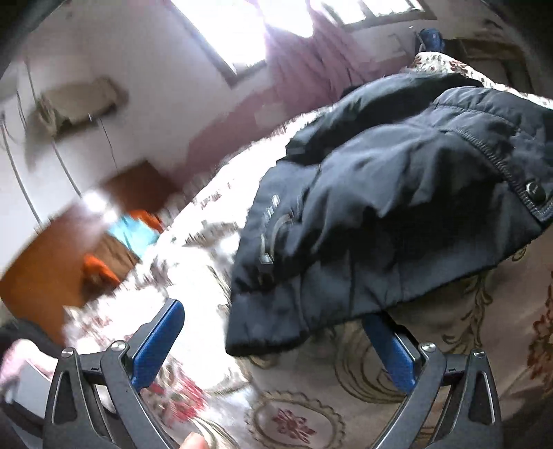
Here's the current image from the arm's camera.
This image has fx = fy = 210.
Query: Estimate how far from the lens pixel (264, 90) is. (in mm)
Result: Looks like 1150 mm.
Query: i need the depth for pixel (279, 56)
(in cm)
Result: It's roughly 96.2 cm from the lens.
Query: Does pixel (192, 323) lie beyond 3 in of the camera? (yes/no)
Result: Yes.
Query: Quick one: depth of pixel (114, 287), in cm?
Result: Looks like 69.2 cm.
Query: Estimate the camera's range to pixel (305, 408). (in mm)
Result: Roughly 100 mm.
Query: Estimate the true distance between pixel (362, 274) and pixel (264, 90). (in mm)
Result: roughly 1446 mm
